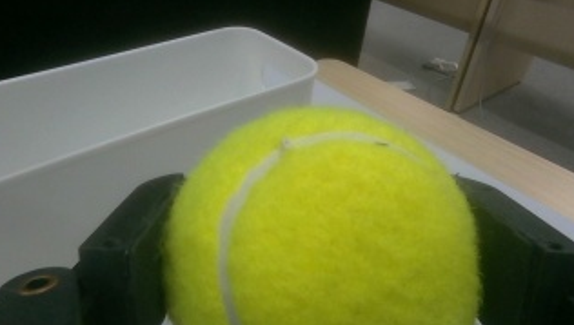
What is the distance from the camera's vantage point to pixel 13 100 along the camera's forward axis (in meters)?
0.227

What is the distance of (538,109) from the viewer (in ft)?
5.966

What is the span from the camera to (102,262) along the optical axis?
62mm

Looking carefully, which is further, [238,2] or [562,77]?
[562,77]

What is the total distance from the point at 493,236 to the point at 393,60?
7.270 ft

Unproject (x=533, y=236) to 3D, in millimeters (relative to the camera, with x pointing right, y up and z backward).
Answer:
(44, -13, -71)

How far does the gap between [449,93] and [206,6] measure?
1084mm

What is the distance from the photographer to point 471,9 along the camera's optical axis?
5.077 feet

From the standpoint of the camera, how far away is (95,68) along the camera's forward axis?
0.248 meters

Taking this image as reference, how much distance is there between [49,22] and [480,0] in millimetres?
1441

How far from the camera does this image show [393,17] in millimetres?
2688

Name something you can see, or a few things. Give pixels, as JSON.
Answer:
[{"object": "tennis ball", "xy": [320, 249]}]

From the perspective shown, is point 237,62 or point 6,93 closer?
point 6,93

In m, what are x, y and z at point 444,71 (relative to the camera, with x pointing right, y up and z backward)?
(0.809, 0.467, -2.063)

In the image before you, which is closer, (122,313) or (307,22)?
(122,313)

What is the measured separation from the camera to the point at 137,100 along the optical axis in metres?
0.277

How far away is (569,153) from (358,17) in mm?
1012

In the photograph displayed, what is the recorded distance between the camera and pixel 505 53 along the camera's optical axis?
173.1cm
